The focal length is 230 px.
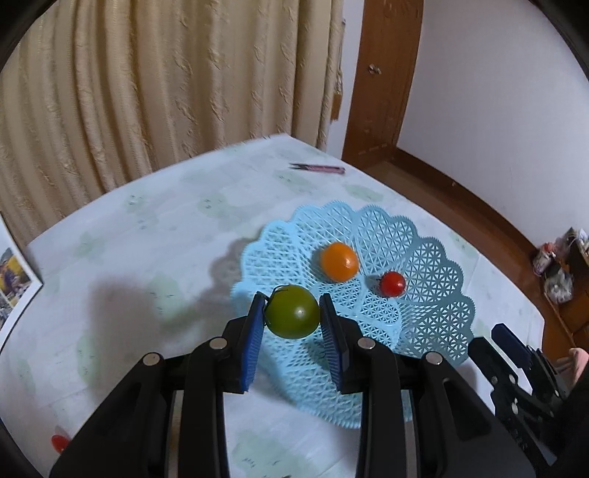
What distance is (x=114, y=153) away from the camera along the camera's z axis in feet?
1.67

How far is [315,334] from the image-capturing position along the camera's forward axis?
0.18 m

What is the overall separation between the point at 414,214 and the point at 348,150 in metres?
1.44

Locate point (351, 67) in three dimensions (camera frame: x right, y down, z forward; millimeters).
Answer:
(370, -1083, 1050)

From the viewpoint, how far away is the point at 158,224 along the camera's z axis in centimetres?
27.7

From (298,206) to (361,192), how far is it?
0.382 ft

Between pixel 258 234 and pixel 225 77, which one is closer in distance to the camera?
pixel 258 234

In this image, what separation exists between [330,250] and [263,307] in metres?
0.12

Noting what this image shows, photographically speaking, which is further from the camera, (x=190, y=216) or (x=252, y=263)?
(x=190, y=216)

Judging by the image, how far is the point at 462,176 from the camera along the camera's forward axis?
1715 mm

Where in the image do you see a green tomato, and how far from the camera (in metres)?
[293,311], 0.113 metres

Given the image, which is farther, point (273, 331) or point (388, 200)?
point (388, 200)

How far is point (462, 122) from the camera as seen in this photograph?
4.739ft

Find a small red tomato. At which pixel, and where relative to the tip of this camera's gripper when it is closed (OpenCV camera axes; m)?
(393, 283), offset (0.101, 0.006, 0.076)

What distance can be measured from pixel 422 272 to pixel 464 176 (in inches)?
89.52

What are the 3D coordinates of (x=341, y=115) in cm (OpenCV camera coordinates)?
(32.6, -83.1, 128.6)

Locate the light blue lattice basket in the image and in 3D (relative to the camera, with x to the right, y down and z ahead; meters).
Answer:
(442, 294), at (0.151, 0.052, 0.186)

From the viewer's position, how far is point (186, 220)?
11.27 inches

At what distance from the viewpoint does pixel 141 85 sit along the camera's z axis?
0.42 meters

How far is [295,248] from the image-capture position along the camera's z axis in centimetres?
22.8
